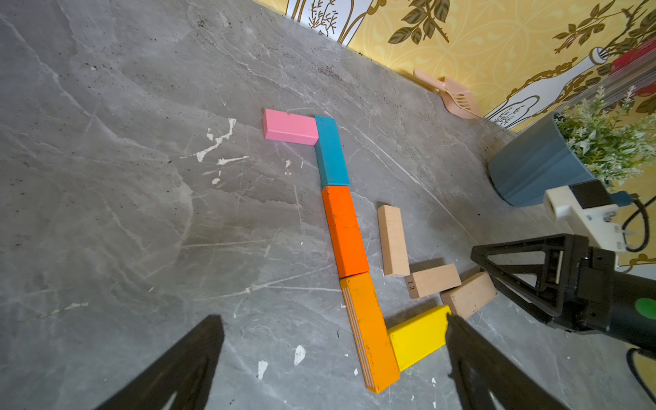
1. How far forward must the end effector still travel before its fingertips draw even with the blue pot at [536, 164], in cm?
29.4 cm
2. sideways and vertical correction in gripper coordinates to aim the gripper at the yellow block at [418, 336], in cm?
right: 8.5 cm, down: 12.4 cm
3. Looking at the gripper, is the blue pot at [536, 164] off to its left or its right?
right
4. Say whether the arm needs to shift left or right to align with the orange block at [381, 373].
right
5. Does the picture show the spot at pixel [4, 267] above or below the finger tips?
above
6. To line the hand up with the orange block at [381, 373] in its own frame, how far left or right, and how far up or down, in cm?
right: 4.3 cm, down: 12.3 cm
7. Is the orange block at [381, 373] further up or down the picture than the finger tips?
down
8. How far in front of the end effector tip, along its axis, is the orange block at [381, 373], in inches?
1.9 in
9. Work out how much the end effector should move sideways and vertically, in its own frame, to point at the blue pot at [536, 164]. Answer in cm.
right: 33.7 cm, down: 3.4 cm
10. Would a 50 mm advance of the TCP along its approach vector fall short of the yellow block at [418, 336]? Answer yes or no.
yes
